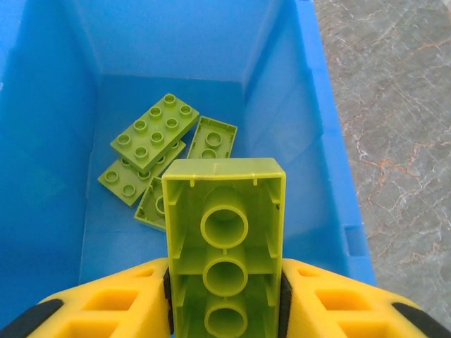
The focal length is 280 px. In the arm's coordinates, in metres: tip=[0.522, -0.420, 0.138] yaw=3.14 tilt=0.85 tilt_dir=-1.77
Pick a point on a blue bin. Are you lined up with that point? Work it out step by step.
Blue bin: at (49, 141)
Where the gripper would land, going straight down: (225, 272)
Error right in the image ≈ -0.083 m
Error up in the image ≈ 0.065 m
Image right, in the arm's axes = (cos(yaw), sin(yaw)) = (cos(3.14), sin(3.14)) = (-1.000, 0.002)
Image up, in the arm's axes = (-sin(yaw), cos(yaw)) = (-0.002, -1.000)
Move = error right × image right + error up × image up = -0.083 × (-1.000, 0.002) + 0.065 × (-0.002, -1.000) = (0.083, -0.065) m
New position = tip + move = (0.522, -0.420) + (0.083, -0.065) = (0.605, -0.485) m
Distance to move = √(0.083² + (-0.065)²) = 0.105 m
Lined up (within 0.02 m)? 0.105 ≥ 0.02, so no
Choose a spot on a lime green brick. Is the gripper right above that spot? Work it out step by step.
Lime green brick: at (224, 232)
Where the gripper would land, going straight down: (225, 272)
Error right in the image ≈ -0.003 m
Error up in the image ≈ 0.011 m
Image right, in the arm's axes = (cos(yaw), sin(yaw)) = (cos(3.14), sin(3.14)) = (-1.000, 0.002)
Image up, in the arm's axes = (-sin(yaw), cos(yaw)) = (-0.002, -1.000)
Move = error right × image right + error up × image up = -0.003 × (-1.000, 0.002) + 0.011 × (-0.002, -1.000) = (0.003, -0.011) m
New position = tip + move = (0.522, -0.420) + (0.003, -0.011) = (0.525, -0.431) m
Distance to move = √(0.003² + (-0.011)²) = 0.011 m
Lined up (within 0.02 m)? 0.011 < 0.02, so yes
